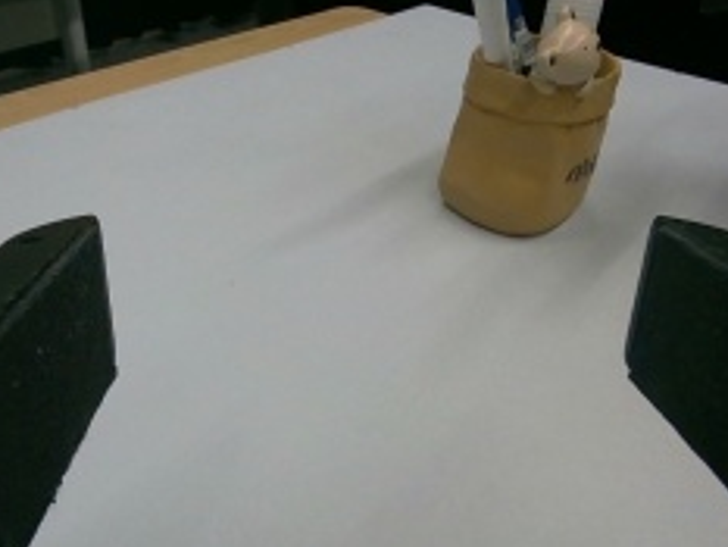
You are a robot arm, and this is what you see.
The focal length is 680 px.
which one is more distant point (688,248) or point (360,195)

Point (360,195).

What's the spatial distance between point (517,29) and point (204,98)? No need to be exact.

24 centimeters.

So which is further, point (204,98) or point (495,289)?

Point (204,98).

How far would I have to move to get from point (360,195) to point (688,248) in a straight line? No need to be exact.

28 centimeters.

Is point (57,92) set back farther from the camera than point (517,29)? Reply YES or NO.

YES.

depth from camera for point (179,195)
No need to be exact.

36 centimeters.

